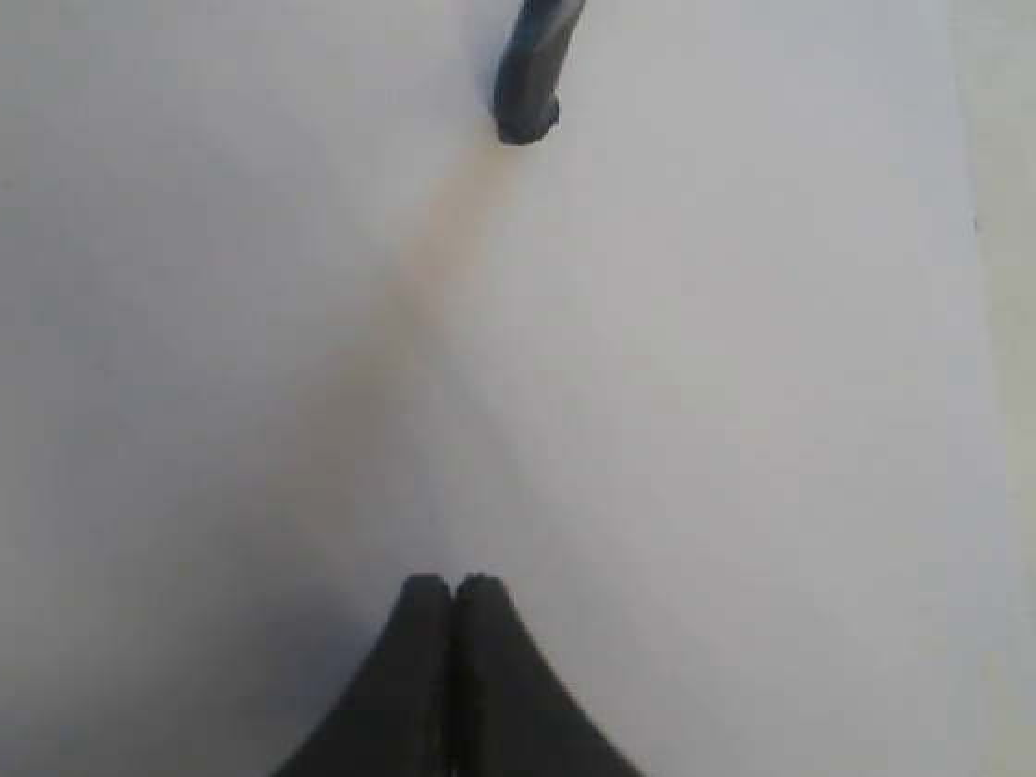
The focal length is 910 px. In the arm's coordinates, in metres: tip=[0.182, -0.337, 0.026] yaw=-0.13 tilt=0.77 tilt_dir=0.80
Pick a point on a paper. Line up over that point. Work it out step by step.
Paper: at (224, 372)
Spot straight below the gripper: (384, 641)
Gap right in the image ≈ -0.026 m
Gap up in the image ≈ 0.039 m
Image right, in the arm's axes = (cos(yaw), sin(yaw)) = (cos(-0.13), sin(-0.13)) = (0.992, -0.130)
Image up, in the arm's axes = (-sin(yaw), cos(yaw)) = (0.130, 0.992)
Move = gap right × image right + gap up × image up = -0.026 × (0.992, -0.130) + 0.039 × (0.130, 0.992) = (-0.021, 0.042) m
Target = tip + move = (0.182, -0.337) + (-0.021, 0.042) = (0.161, -0.295) m
Length of the move = √((-0.021)² + 0.042²) = 0.047 m
Lined up before moving (within 0.02 m)? 0.047 ≥ 0.02, so no
